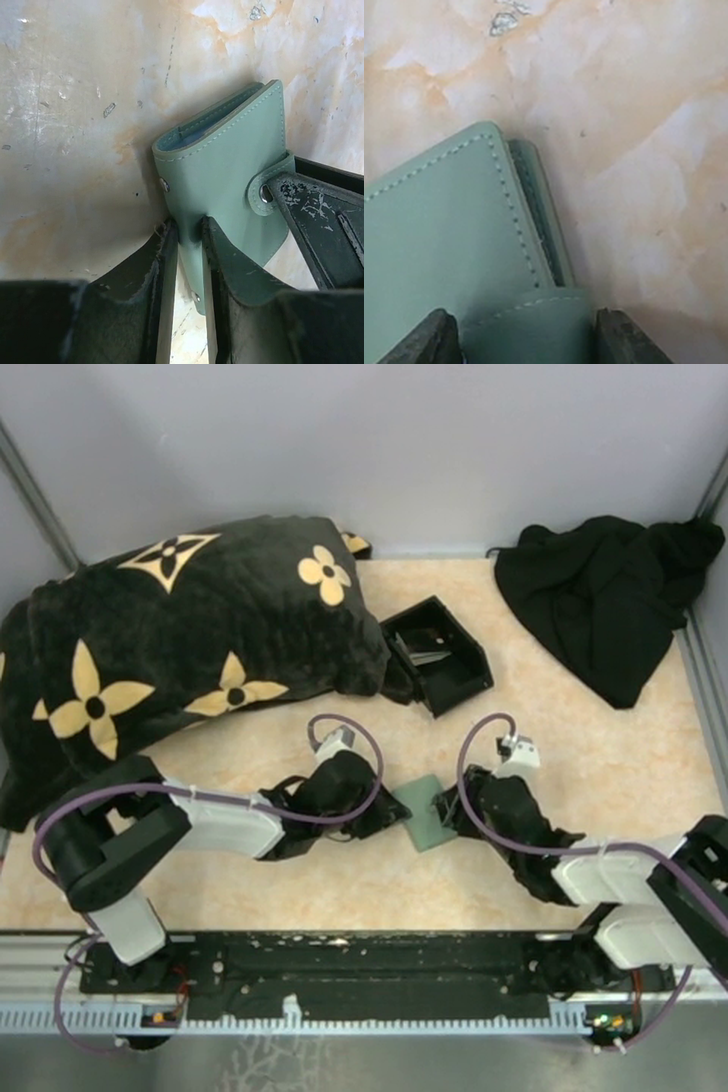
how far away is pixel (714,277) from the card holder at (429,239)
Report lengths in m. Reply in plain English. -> The estimated distance from pixel (714,277) to the card holder at (429,239) is 0.065 metres.
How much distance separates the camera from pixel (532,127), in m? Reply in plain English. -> The camera is separated from pixel (532,127) by 0.169 metres.
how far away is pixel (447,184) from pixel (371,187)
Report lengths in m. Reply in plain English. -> As the crow flies, pixel (371,187) to pixel (447,184) is 0.023 metres.
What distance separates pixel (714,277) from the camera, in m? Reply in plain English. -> Pixel (714,277) appears at a camera distance of 0.142 metres.
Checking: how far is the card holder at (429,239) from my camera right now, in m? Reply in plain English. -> From the viewpoint of this photo, the card holder at (429,239) is 0.163 metres away.
